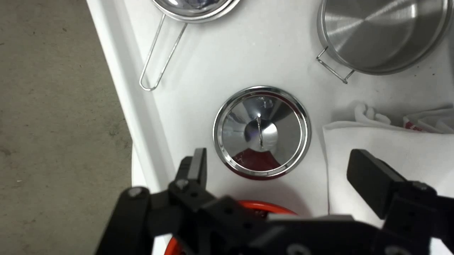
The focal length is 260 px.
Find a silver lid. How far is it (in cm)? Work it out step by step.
Position in the image: (262, 124)
Edge pixels: (213, 132), (310, 132)
Size in the image = 310 - 213 = 97 px
Real size ≈ 9.9 cm
Depth = focal length × real size / size in the image = 260 × 9.9 / 97 = 26.5 cm
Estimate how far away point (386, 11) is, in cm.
22.7
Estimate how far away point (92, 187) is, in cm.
115.4
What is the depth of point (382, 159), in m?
0.21
